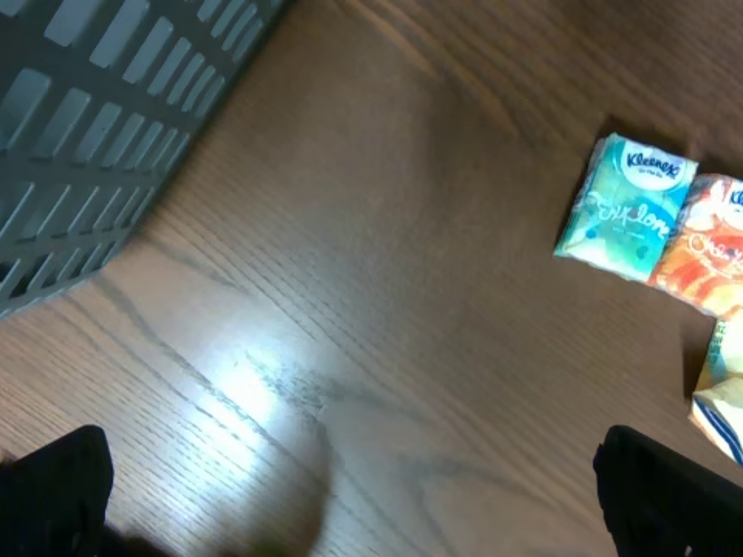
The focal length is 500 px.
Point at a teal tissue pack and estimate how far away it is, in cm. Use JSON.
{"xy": [640, 178], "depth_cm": 28.1}
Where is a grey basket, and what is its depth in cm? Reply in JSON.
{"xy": [33, 102], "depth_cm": 15.2}
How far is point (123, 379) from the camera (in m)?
0.34
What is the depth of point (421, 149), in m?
0.31
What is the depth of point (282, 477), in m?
0.34
